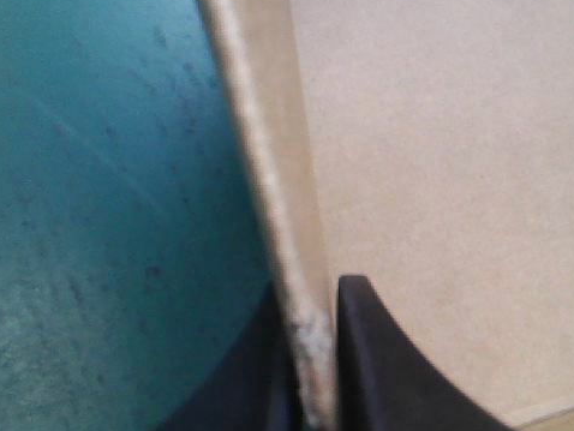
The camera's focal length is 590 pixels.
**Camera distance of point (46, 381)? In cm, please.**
Around 22 cm.

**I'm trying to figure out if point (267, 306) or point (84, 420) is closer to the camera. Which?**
Point (267, 306).

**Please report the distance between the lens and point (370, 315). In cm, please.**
Around 10 cm.

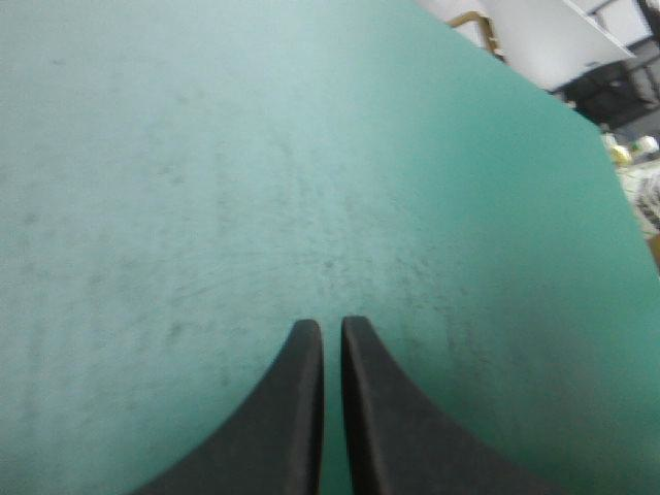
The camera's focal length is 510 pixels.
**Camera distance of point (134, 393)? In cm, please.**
Around 21 cm.

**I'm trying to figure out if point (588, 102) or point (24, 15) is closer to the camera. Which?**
Point (24, 15).

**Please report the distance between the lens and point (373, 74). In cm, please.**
Around 45 cm.

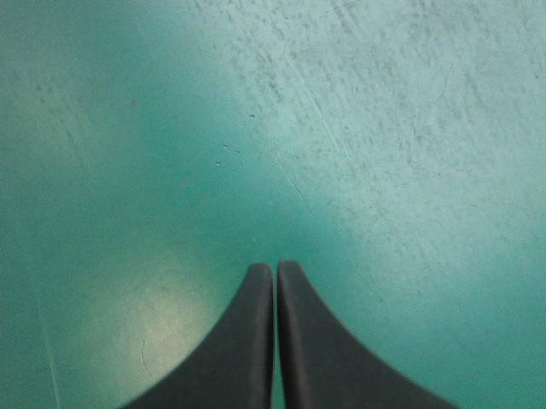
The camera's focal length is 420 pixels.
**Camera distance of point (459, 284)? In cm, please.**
Around 29 cm.

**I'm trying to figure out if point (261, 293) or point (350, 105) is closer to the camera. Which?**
Point (261, 293).

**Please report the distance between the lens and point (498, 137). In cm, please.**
Around 29 cm.

